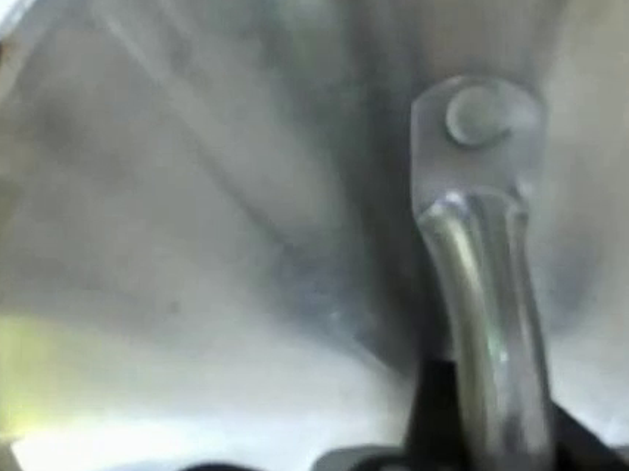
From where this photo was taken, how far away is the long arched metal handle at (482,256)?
Its depth is about 158mm.
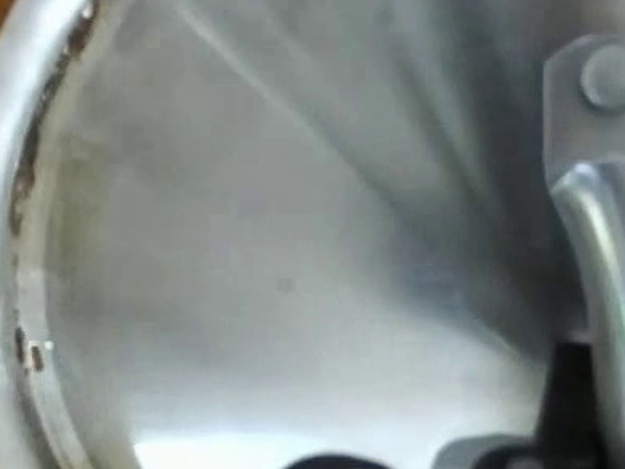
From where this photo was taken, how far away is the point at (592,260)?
Its depth is about 152mm.
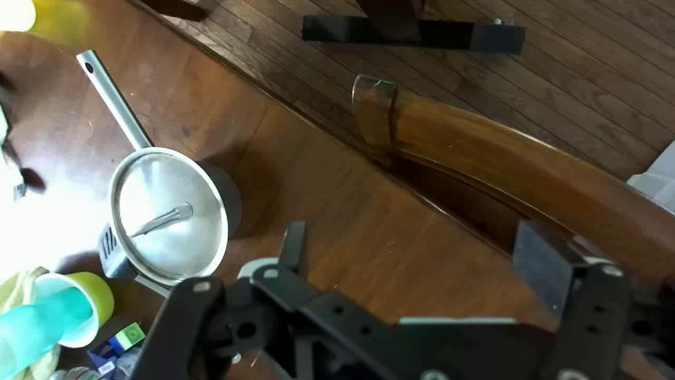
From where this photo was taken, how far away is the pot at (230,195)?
Its depth is about 538mm.
